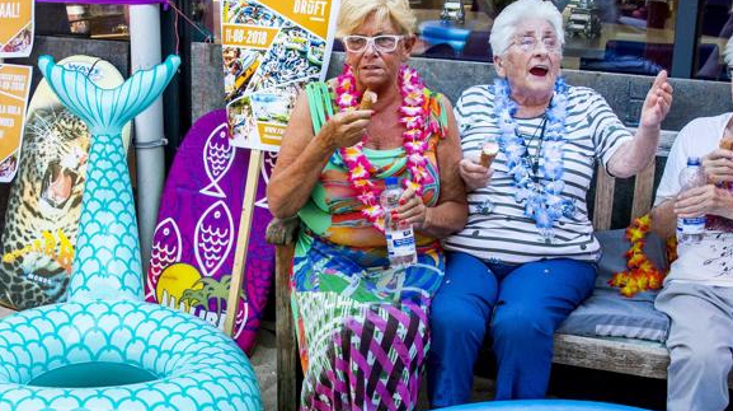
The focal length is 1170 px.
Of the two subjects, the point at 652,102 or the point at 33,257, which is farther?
the point at 33,257

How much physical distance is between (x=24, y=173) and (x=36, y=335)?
1.59 meters

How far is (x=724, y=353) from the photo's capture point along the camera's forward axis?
338cm

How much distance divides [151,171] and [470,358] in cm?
217

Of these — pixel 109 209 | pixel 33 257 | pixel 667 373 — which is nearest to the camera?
pixel 667 373

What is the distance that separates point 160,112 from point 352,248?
5.90ft

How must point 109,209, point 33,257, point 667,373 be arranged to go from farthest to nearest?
1. point 33,257
2. point 109,209
3. point 667,373

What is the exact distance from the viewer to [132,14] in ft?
16.9

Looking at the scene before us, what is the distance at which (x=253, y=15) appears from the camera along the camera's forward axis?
4.74 m

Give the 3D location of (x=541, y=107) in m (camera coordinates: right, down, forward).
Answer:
(0.58, -0.32, 3.94)

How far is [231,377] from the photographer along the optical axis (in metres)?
3.62

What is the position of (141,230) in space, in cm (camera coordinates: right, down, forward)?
(-104, 12, 535)

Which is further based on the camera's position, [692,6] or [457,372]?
[692,6]

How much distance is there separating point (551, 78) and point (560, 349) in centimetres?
90

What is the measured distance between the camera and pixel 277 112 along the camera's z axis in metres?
4.71

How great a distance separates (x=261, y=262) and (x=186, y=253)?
14.7 inches

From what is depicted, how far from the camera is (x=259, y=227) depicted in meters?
4.82

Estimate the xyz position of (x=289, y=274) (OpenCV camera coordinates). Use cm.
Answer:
(-27, 24, 398)

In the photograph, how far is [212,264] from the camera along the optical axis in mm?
4880

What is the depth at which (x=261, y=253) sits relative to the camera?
4781 millimetres

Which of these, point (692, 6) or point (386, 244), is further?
point (692, 6)

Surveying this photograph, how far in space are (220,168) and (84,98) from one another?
97 cm

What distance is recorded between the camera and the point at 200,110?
534 cm
